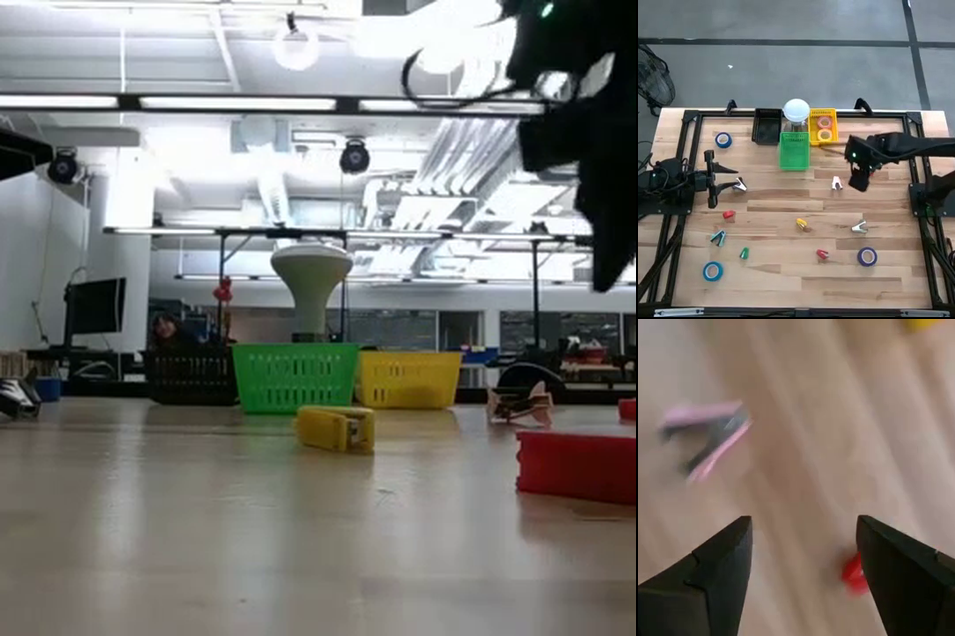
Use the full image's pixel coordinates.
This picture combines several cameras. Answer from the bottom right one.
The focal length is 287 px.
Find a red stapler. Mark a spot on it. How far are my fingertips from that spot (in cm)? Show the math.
Where the fingertips would meet: pixel (810, 527), depth ≈ 10.9 cm
Red stapler: pixel (854, 572), depth ≈ 20.9 cm
Forward = object depth − fingertip depth = 20.9 − 10.9 = 10.0 cm
Right of the fingertips ≈ 4.2 cm
Down from the fingertips ≈ 5.1 cm
Total distance = √(forward² + right² + down²) = √(10.0² + 4.2² + 5.1²) = 12.0 cm
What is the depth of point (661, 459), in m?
0.199
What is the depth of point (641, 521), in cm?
20.0
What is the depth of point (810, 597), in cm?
21.4
